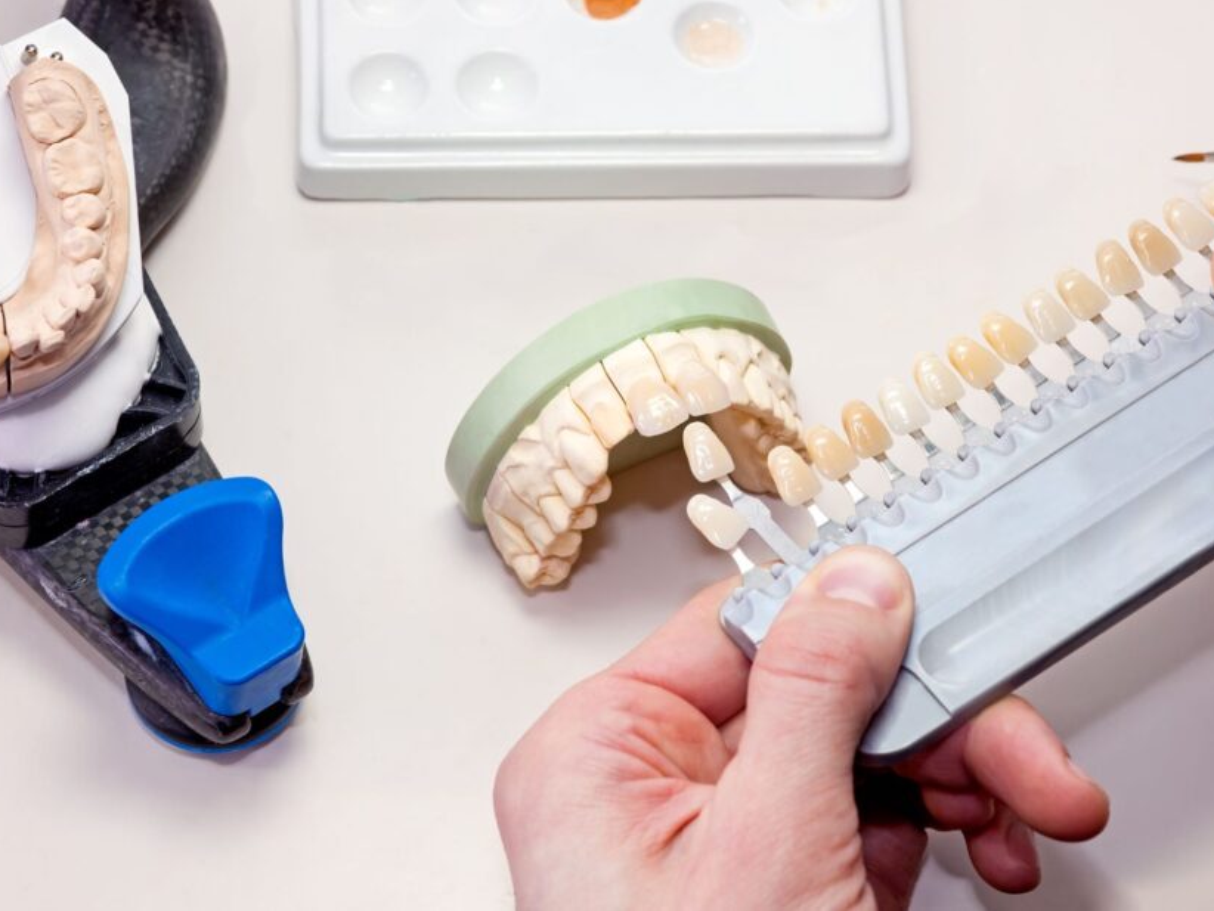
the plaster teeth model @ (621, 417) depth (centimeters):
50.8
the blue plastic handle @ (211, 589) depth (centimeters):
50.0
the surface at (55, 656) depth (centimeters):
53.5
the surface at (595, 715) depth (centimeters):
48.4
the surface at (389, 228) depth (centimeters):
57.6
